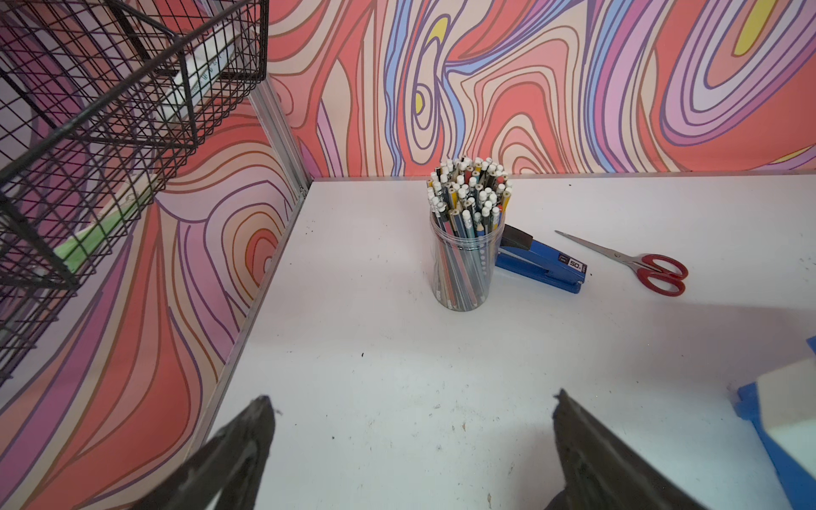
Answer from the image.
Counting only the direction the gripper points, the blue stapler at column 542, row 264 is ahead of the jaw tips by 29.1 cm.
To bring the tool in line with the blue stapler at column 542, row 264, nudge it right.
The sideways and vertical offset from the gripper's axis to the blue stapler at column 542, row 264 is 18.9 cm right and 11.2 cm down.
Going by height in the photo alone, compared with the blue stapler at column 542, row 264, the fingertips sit lower.
